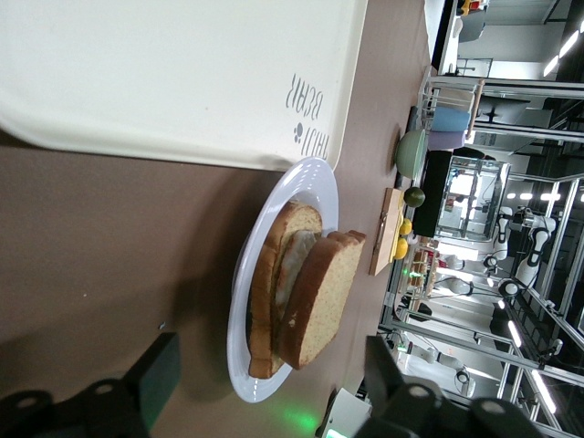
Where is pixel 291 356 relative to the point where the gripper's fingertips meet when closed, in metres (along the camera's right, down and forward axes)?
(0.008, 0.033, 0.089)

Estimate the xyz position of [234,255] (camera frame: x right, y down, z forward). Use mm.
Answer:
(-47, 25, 274)

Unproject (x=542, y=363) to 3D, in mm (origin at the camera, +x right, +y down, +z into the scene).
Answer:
(1268, 720, 1796)

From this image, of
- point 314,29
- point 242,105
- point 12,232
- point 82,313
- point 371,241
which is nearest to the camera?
point 12,232

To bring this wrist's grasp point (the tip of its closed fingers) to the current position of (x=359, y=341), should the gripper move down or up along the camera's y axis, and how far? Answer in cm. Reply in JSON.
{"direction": "down", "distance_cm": 29.1}

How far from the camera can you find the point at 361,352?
114.9 cm

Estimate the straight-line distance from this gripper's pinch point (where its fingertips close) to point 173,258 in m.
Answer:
0.088

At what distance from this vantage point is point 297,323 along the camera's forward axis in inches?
9.71

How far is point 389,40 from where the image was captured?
59.8 centimetres

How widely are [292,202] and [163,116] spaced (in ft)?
0.467

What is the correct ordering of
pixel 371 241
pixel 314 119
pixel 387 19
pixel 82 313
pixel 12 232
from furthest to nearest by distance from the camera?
pixel 371 241 → pixel 387 19 → pixel 314 119 → pixel 82 313 → pixel 12 232

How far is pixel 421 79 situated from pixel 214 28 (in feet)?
3.357

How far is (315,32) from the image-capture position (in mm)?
324

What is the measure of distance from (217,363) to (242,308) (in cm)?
7.7

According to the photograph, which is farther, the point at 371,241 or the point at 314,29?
the point at 371,241

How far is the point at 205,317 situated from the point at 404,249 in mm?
1099

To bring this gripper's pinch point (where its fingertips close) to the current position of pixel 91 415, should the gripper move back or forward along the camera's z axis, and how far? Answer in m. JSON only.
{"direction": "back", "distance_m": 0.069}

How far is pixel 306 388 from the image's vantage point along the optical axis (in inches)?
22.44

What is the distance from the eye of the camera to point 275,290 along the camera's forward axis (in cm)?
27.9

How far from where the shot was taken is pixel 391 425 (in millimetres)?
87

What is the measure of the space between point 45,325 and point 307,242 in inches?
7.62

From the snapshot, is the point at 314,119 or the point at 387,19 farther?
the point at 387,19

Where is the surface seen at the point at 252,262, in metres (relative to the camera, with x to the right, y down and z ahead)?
(-0.028, 0.026, 0.237)

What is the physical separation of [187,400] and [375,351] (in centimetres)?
18.0

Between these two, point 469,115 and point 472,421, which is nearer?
point 472,421

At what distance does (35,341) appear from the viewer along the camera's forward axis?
0.144 metres

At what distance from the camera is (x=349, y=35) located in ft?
1.326
